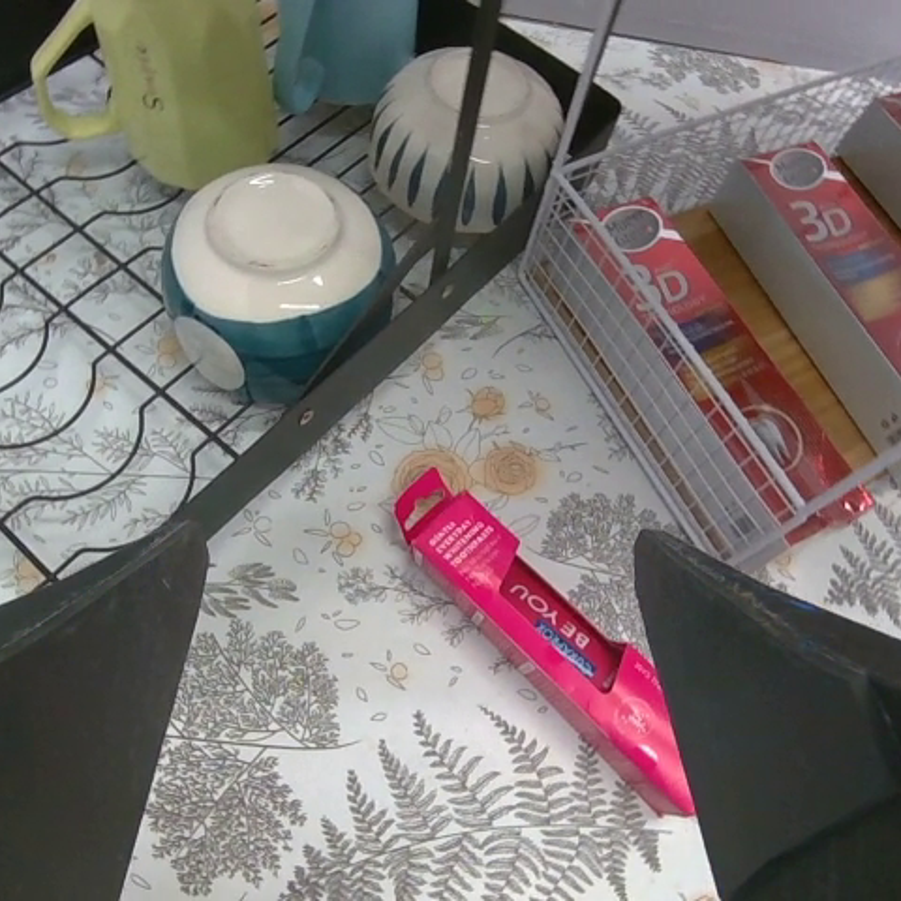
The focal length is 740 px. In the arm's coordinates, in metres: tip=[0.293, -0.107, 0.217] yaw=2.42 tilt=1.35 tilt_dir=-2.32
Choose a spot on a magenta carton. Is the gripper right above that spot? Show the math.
Magenta carton: at (592, 676)
Going straight down, the gripper lands at: (362, 698)
Offset right in the picture ≈ 0.093 m
Offset up in the picture ≈ 0.006 m
Picture right, in the arm's axes = (cos(yaw), sin(yaw)) = (cos(2.42), sin(2.42)) = (-0.751, 0.661)
Picture up, in the arm's axes = (-sin(yaw), cos(yaw)) = (-0.661, -0.751)
Move = offset right × picture right + offset up × picture up = 0.093 × (-0.751, 0.661) + 0.006 × (-0.661, -0.751) = (-0.074, 0.057) m
Target = tip + move = (0.293, -0.107) + (-0.074, 0.057) = (0.219, -0.050) m
Length of the move = √((-0.074)² + 0.057²) = 0.093 m
Lined up (within 0.02 m)? 0.093 ≥ 0.02, so no
